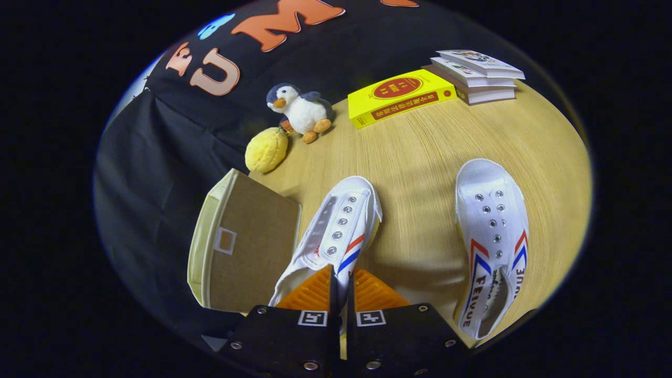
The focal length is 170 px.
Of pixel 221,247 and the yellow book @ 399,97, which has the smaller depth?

pixel 221,247

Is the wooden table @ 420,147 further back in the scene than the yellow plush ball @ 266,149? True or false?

false

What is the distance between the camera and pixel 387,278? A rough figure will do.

20 cm

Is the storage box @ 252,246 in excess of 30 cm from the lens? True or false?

false

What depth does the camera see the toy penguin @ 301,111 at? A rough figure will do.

42 cm

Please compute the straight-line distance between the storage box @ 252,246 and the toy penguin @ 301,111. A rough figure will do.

41 cm

